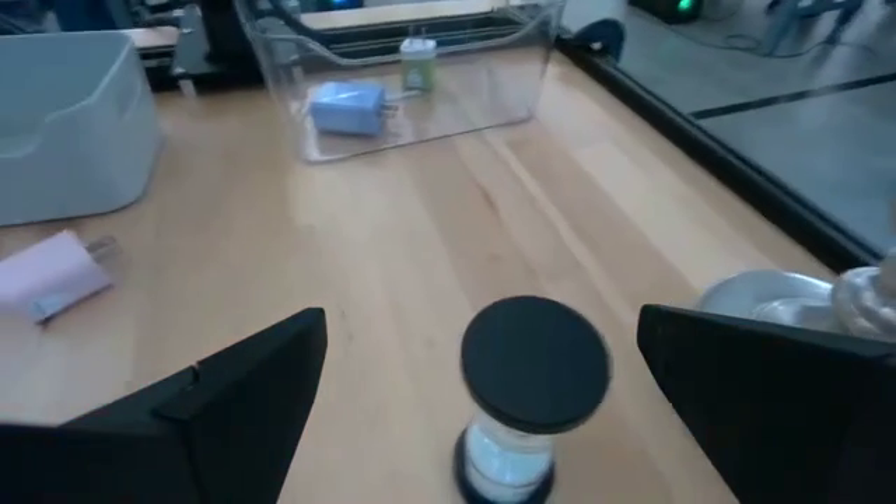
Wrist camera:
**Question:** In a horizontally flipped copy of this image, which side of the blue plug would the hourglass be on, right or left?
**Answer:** Left

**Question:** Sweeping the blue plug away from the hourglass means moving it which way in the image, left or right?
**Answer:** Left

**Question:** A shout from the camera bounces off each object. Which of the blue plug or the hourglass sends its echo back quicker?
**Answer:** The hourglass

